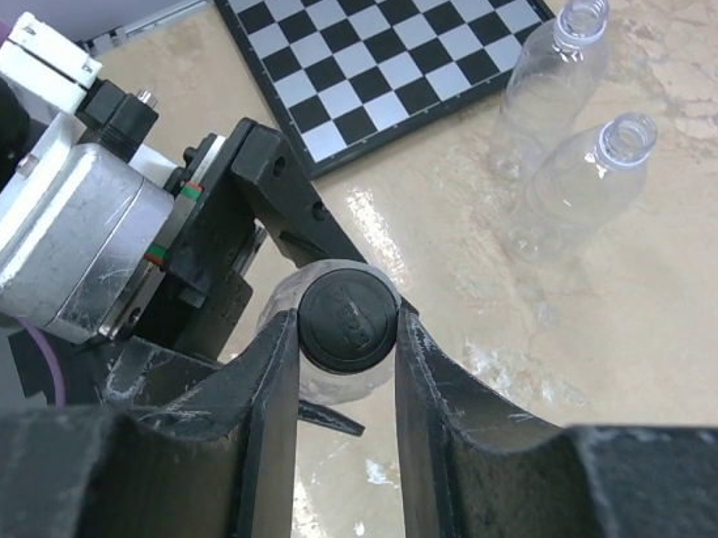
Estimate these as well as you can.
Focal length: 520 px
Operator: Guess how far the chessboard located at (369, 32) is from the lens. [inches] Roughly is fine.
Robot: ~22 inches
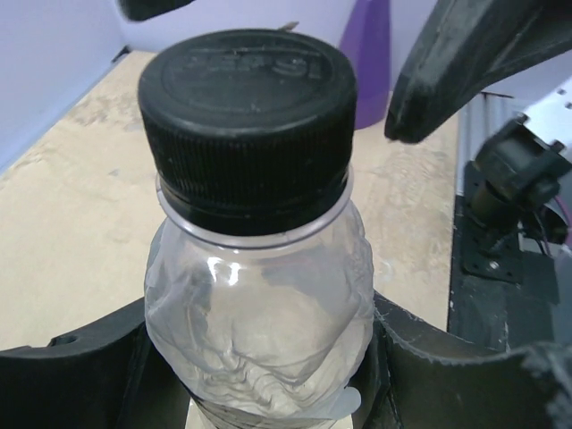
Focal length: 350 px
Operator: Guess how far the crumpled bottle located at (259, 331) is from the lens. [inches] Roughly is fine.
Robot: ~3 inches
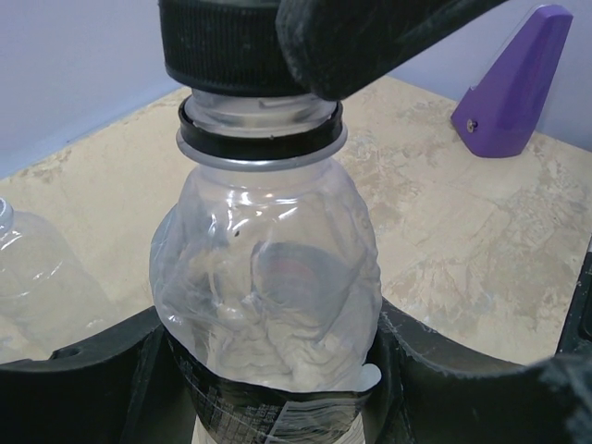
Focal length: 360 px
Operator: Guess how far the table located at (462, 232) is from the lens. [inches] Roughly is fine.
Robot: ~18 inches
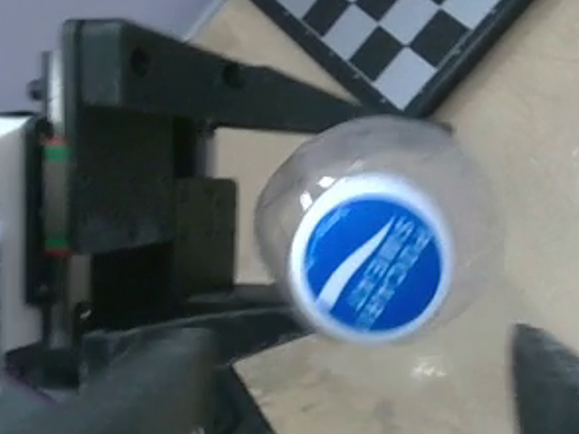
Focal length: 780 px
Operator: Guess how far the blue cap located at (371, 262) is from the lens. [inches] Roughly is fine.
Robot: ~5 inches
